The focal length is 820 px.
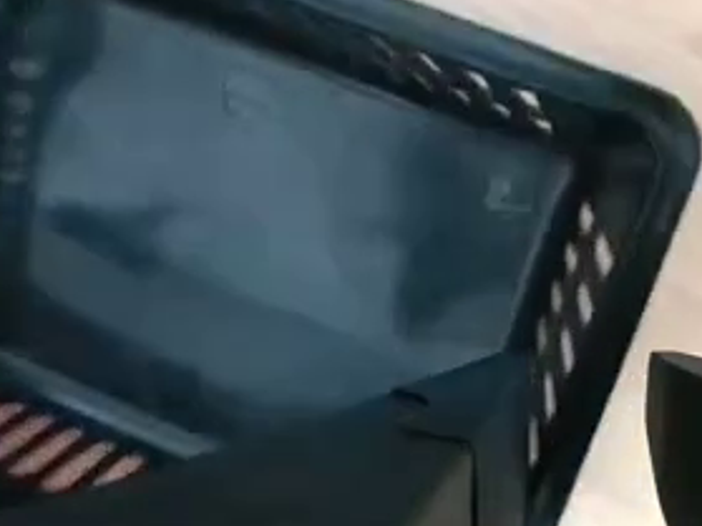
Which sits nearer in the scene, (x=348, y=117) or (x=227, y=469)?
(x=227, y=469)

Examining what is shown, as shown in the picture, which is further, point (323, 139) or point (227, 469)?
point (323, 139)

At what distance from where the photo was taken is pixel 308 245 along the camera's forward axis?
0.549 ft

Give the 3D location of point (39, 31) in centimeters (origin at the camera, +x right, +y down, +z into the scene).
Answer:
(-6.2, -4.7, 18.1)

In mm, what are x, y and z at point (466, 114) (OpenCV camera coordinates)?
(22, -27, 149)

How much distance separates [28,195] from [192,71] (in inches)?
1.85

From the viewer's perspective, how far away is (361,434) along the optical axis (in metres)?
0.07

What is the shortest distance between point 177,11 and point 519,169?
0.07 m

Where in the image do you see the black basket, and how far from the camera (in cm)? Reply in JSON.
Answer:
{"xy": [184, 202], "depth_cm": 17.6}

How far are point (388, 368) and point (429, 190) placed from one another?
0.120 feet

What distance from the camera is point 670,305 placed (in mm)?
143

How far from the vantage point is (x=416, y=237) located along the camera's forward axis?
158 millimetres

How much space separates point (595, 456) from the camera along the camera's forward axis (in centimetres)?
15.3

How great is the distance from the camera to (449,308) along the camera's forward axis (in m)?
0.16

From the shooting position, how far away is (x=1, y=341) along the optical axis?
19.8 centimetres

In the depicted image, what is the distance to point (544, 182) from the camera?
0.15m

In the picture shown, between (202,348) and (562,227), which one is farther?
(202,348)

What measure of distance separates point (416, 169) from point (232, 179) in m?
0.04
